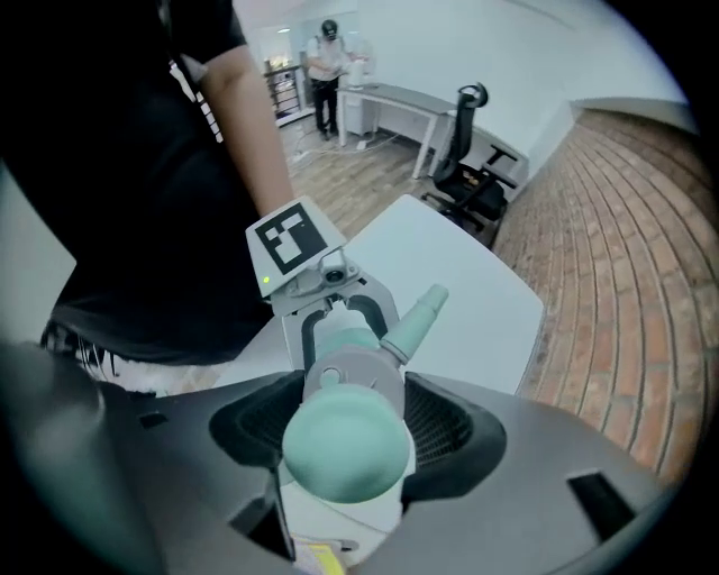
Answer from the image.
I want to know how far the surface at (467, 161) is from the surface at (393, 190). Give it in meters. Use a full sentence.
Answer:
The surface at (467, 161) and the surface at (393, 190) sit about 1.07 metres from each other.
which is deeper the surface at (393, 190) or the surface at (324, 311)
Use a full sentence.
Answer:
Between the surface at (393, 190) and the surface at (324, 311), the one lying at greater depth is the surface at (393, 190).
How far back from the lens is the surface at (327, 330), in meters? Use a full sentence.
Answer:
From the lens, the surface at (327, 330) is about 0.36 metres away.
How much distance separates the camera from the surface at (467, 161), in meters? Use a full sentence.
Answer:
The camera is separated from the surface at (467, 161) by 1.50 metres.
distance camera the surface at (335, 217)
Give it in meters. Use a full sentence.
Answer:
The depth of the surface at (335, 217) is 1.46 metres.
